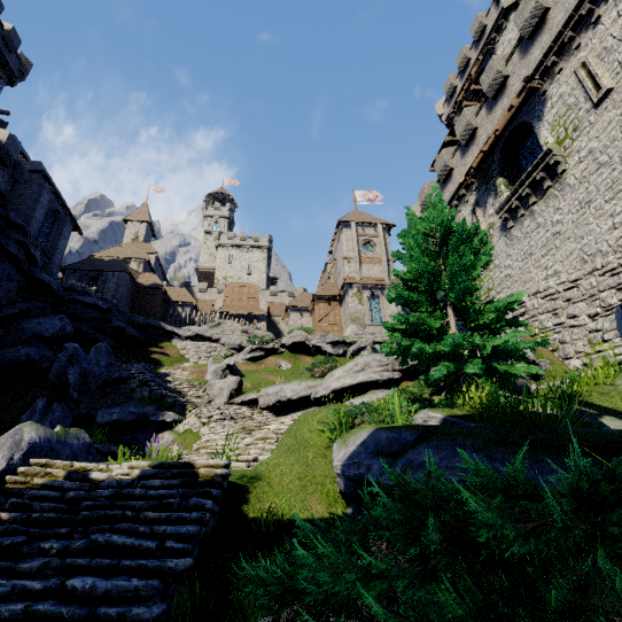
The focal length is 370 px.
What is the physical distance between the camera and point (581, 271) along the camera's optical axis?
15260 mm

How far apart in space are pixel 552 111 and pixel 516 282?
7.94m

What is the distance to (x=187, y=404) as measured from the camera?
16.9m

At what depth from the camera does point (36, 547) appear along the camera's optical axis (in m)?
4.95

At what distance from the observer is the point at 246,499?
24.2 ft

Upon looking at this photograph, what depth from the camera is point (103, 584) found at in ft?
14.1

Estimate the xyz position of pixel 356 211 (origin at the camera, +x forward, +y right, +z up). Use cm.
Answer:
(5008, 608, 1340)

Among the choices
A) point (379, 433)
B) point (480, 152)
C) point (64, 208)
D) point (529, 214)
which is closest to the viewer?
point (379, 433)

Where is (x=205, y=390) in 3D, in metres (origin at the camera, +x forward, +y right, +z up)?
(20.74, -6.02, -4.57)

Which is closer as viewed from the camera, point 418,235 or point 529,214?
point 418,235

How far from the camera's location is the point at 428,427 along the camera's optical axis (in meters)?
6.00

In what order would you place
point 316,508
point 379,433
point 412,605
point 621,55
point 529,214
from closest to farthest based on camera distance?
point 412,605 → point 379,433 → point 316,508 → point 621,55 → point 529,214

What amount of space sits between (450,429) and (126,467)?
6.21m

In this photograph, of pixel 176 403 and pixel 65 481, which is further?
pixel 176 403

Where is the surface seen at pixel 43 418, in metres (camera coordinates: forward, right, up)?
(18.24, -13.71, -5.49)

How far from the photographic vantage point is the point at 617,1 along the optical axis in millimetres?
14477

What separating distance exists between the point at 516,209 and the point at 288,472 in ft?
58.1

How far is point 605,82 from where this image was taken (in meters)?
14.7

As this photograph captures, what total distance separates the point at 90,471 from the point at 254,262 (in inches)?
2635

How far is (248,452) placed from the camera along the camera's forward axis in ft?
35.3

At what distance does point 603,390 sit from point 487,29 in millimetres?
34482

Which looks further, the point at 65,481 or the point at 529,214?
the point at 529,214

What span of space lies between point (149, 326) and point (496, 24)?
3820 centimetres
